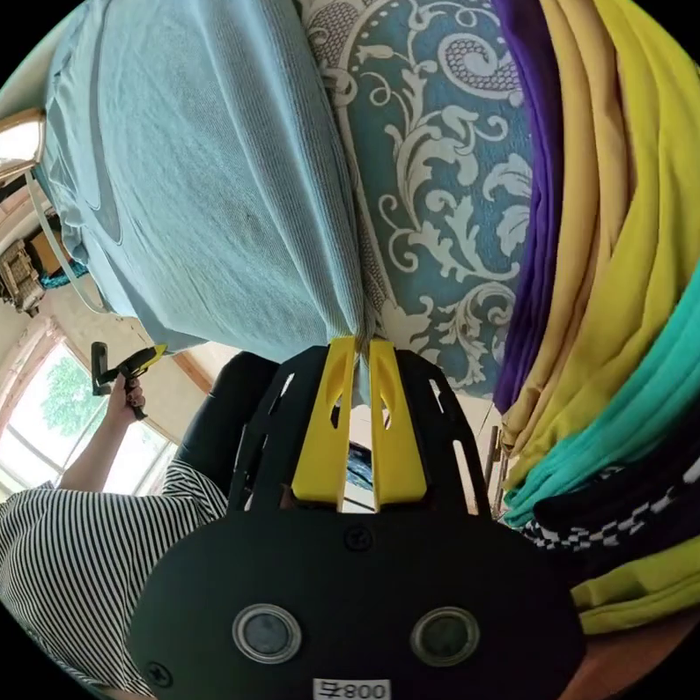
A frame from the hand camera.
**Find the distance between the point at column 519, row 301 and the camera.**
~13.9 centimetres

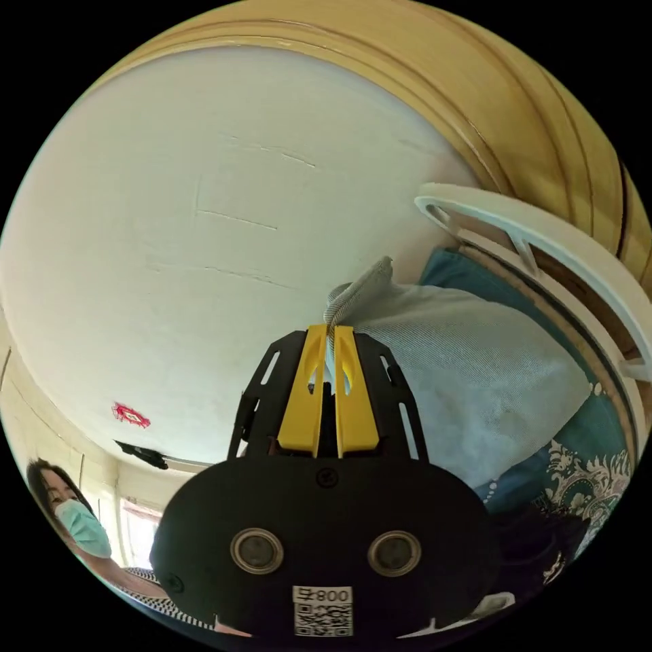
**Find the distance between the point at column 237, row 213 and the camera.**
~28.8 centimetres

